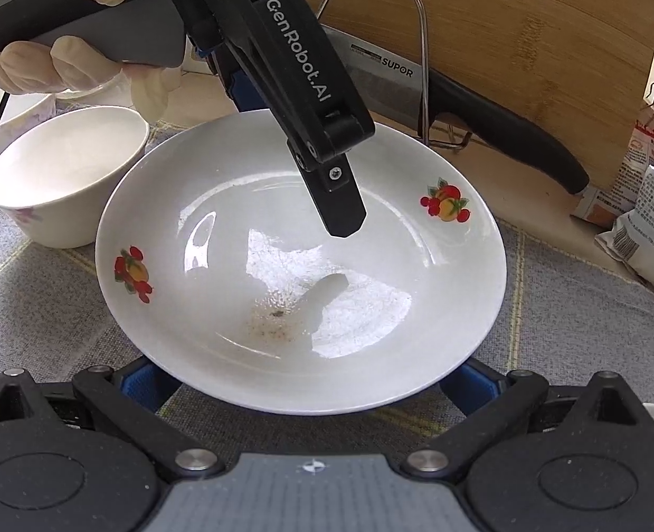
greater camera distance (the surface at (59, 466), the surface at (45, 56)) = The surface at (45, 56)
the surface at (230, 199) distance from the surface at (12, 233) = 17.3 centimeters
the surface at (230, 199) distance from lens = 17.7 centimeters
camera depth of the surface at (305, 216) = 18.4 centimeters
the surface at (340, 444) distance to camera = 15.2 centimeters
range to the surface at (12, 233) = 20.6 centimeters
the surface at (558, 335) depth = 20.0 centimeters
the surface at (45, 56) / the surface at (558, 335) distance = 28.5 centimeters
